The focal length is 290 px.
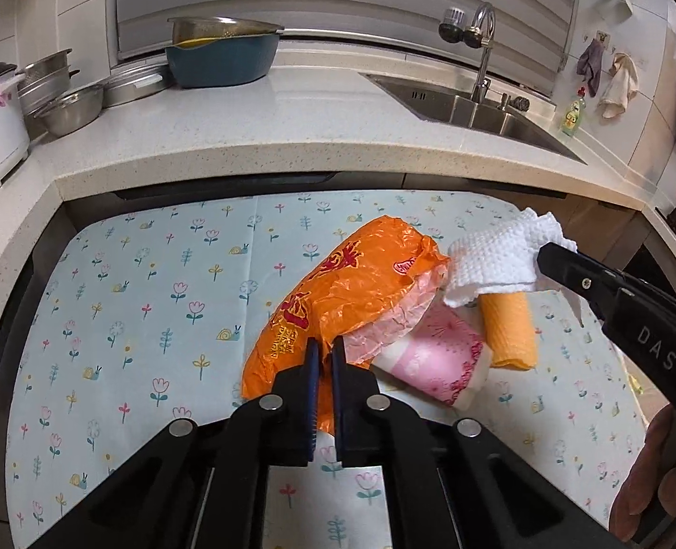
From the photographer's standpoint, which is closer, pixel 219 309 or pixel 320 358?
pixel 320 358

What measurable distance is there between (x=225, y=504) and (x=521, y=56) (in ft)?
4.473

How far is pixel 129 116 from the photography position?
0.379m

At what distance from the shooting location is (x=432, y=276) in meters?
0.151

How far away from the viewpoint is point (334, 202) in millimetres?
354

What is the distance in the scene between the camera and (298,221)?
12.80 inches

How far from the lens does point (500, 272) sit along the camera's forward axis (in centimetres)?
14.2

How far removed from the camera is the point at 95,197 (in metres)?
0.289

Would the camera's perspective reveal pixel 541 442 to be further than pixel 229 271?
No

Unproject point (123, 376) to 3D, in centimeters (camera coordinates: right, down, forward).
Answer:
(-17.4, 8.5, 18.3)

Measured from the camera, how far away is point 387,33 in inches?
26.70

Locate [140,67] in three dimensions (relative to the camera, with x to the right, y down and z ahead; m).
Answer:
(-0.544, -0.577, 0.525)

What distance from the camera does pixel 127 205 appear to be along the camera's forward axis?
31.4 cm

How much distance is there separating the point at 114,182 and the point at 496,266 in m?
0.408

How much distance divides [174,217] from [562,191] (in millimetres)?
677

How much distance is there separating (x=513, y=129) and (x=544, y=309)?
2.653 ft

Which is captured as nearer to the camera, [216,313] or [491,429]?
[491,429]
